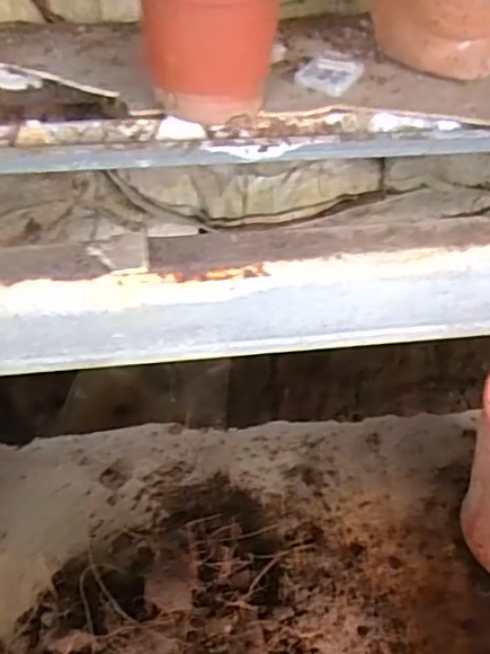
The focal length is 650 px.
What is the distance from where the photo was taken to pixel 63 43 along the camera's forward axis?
607 mm

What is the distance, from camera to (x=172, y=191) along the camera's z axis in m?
0.855

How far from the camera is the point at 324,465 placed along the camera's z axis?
0.566 meters

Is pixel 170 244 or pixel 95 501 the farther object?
pixel 95 501

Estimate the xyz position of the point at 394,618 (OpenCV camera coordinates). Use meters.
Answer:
(0.111, 0.216, 0.462)

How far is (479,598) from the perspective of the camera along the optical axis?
0.477 m

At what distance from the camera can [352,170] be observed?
0.841 metres

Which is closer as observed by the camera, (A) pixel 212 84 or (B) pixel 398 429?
(A) pixel 212 84

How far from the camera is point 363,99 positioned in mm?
548

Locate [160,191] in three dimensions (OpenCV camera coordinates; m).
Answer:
(-0.110, -0.174, 0.855)

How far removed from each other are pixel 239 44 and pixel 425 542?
39.9cm

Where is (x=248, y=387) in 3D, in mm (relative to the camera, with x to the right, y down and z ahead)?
(6, 100, 1053)

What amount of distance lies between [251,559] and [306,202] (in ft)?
1.729

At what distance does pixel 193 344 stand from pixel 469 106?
31.3cm

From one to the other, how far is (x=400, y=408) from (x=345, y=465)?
504 millimetres

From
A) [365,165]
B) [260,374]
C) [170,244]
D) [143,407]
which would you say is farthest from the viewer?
[260,374]

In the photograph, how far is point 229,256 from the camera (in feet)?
1.246

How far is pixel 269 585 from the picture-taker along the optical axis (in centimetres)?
44.7

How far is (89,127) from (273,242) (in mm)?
211

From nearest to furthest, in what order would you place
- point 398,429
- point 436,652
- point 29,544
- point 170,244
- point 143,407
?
point 170,244
point 436,652
point 29,544
point 398,429
point 143,407

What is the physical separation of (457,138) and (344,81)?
0.105 m

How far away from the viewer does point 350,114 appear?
54.0 centimetres
